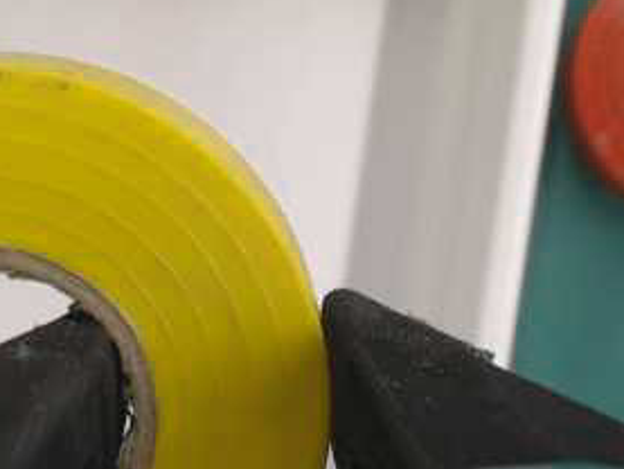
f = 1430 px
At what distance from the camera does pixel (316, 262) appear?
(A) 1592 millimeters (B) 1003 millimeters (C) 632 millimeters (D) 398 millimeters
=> (D) 398 millimeters
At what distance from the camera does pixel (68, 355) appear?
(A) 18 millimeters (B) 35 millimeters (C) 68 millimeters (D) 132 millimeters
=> (D) 132 millimeters
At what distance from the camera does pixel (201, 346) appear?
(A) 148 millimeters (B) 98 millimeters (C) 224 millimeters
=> (A) 148 millimeters
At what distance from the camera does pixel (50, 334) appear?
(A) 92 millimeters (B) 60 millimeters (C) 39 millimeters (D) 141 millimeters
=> (D) 141 millimeters
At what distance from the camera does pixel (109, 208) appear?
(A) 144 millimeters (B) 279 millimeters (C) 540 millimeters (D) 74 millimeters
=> (A) 144 millimeters
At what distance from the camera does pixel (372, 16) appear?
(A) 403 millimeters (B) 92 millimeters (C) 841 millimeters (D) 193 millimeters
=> (A) 403 millimeters
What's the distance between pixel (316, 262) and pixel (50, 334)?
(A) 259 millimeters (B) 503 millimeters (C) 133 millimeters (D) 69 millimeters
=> (A) 259 millimeters
